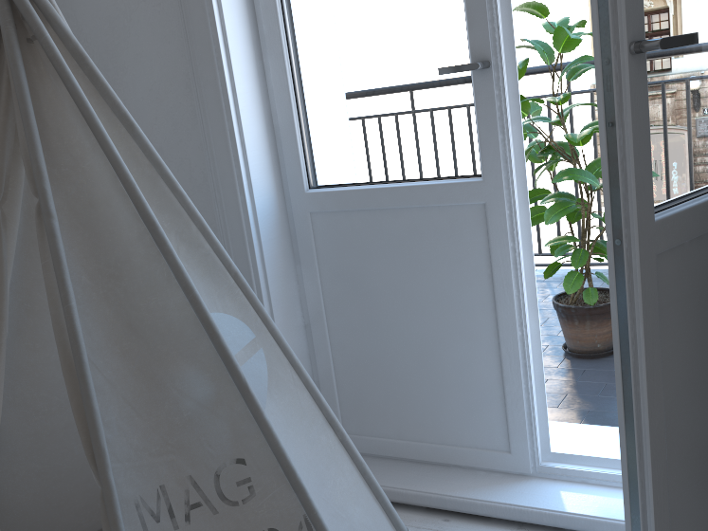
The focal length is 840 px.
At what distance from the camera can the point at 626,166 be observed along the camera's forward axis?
4.24 feet

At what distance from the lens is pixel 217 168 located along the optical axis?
2174 millimetres

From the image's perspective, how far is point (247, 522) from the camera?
147 cm

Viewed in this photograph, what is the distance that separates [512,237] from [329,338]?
0.62 metres

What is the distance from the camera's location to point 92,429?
1.32m

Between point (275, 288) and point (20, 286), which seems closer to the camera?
point (20, 286)

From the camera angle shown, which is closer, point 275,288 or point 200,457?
point 200,457

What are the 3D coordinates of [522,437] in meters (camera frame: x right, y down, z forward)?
(0.43, 0.43, 2.12)

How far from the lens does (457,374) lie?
85.6 inches

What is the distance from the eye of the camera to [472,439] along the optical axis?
86.7 inches

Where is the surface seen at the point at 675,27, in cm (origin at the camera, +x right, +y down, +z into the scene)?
(50, -37, 133)

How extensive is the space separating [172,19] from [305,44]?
349 mm

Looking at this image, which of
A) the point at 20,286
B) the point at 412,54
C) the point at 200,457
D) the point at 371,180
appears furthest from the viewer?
the point at 371,180

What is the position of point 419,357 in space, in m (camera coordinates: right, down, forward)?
(0.17, 0.24, 2.22)

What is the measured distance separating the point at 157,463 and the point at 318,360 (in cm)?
99

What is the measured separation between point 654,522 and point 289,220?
49.7 inches

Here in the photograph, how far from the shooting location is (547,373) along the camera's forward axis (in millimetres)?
2892

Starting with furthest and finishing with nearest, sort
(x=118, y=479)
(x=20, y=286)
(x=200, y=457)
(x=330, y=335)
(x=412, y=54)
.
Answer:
(x=330, y=335) > (x=412, y=54) > (x=20, y=286) > (x=200, y=457) > (x=118, y=479)

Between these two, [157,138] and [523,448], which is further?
[157,138]

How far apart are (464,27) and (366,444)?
1154mm

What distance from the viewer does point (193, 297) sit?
147 centimetres

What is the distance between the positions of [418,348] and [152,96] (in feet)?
3.23

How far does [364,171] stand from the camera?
85.2 inches
